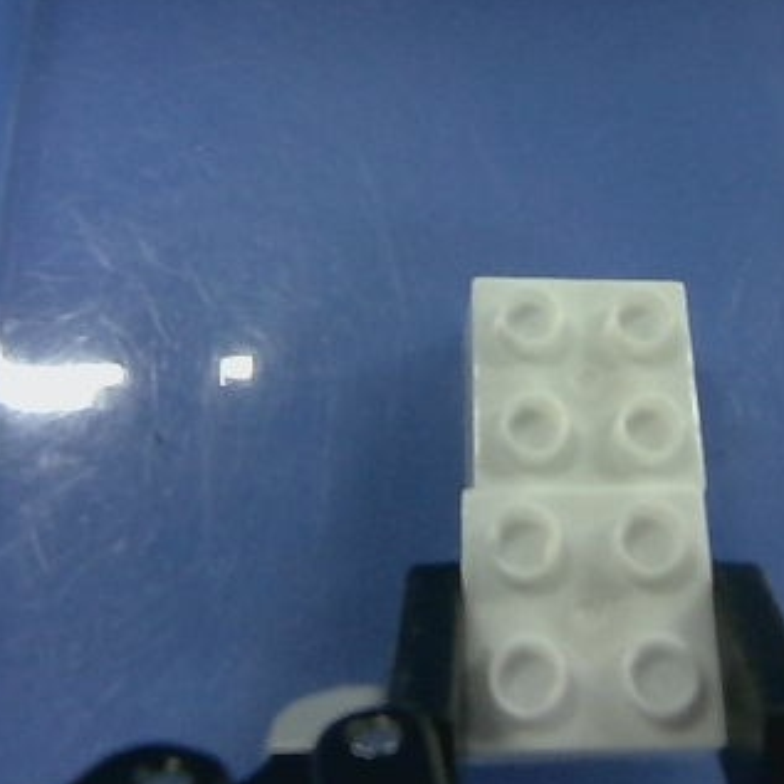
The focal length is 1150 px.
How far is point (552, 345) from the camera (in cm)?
16.2
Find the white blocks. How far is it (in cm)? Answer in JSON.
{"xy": [582, 520], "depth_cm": 15.0}
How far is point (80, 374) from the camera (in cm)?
17.7
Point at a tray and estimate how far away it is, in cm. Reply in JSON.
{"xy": [199, 251], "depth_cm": 18.9}
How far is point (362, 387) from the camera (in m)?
0.18
